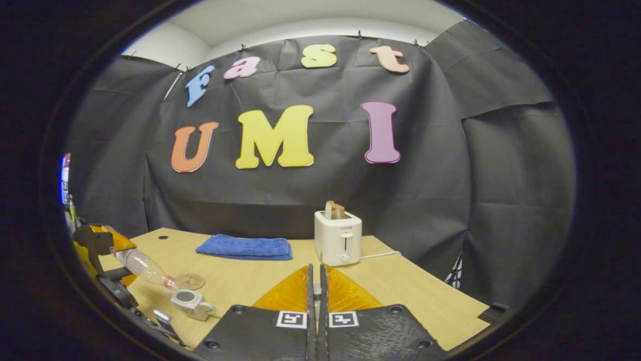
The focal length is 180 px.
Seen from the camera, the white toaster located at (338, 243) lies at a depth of 47 cm.
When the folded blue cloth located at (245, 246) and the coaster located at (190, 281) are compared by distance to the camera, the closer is the coaster.
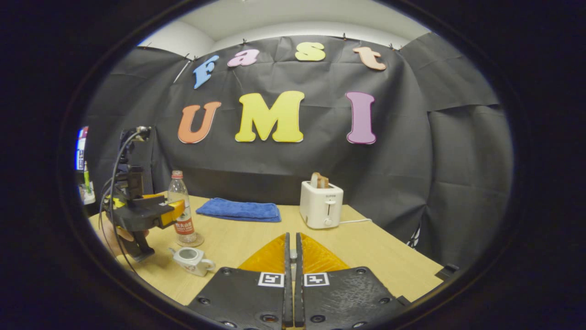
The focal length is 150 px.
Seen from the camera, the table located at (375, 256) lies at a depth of 29 cm.
